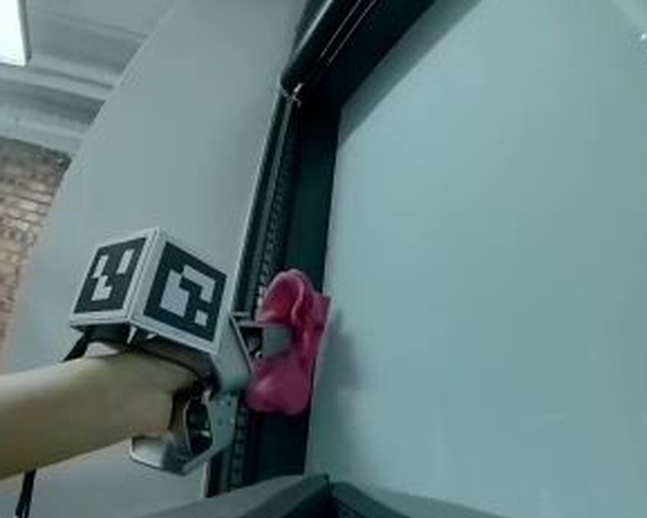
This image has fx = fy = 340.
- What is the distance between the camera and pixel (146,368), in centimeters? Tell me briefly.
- The depth of pixel (146,368) is 19.5 centimeters.
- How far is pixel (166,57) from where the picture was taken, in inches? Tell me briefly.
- In this image, the depth of pixel (166,57) is roughly 22.7 inches.
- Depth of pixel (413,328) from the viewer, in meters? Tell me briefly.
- The camera sees pixel (413,328) at a depth of 0.260 meters.
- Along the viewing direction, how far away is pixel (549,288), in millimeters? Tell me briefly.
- In this image, the depth of pixel (549,288) is roughly 167 millimeters.
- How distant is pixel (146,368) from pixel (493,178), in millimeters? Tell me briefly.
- A string stretched from pixel (493,178) to pixel (146,368) would measure 274 millimeters.
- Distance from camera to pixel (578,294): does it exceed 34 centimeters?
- no
